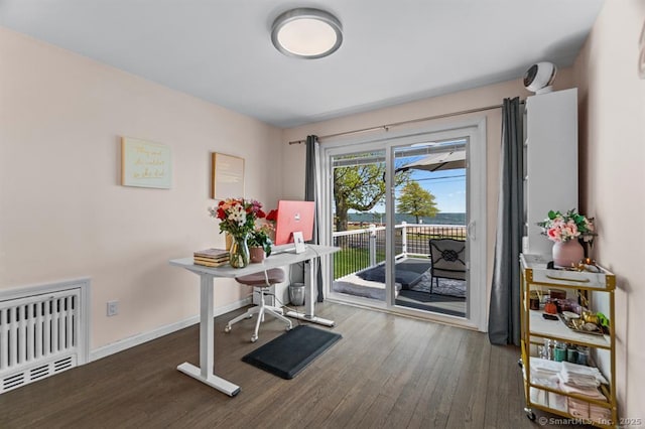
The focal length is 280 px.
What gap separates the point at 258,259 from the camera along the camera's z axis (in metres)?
2.19

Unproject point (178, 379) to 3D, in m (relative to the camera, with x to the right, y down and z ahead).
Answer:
(-1.03, 1.18, 2.02)

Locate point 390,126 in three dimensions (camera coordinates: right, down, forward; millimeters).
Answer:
(790, -1024, 3260)

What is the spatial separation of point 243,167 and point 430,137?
2.24m

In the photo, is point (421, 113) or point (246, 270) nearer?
point (246, 270)

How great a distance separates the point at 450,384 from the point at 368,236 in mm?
2125

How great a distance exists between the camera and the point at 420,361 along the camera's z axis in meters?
2.28

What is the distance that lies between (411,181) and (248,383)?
8.32 feet

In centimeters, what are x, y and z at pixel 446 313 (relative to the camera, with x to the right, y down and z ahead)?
(138, 110, 311)

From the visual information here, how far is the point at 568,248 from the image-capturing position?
1706mm

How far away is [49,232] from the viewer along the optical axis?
205 cm

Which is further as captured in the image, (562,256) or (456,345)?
(456,345)

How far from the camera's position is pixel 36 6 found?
1687mm

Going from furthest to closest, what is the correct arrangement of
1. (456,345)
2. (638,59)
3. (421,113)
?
(421,113) > (456,345) > (638,59)

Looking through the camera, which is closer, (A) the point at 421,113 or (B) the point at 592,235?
(B) the point at 592,235

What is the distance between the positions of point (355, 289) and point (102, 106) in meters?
3.40

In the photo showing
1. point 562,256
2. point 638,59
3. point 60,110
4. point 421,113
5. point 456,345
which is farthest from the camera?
point 421,113

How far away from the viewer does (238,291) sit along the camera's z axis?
137 inches

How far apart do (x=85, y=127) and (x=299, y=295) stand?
2755mm

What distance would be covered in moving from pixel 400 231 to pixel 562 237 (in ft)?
5.64

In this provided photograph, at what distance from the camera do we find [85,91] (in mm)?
2221

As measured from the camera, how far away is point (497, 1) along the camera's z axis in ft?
5.37

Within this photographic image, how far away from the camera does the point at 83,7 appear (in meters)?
1.69
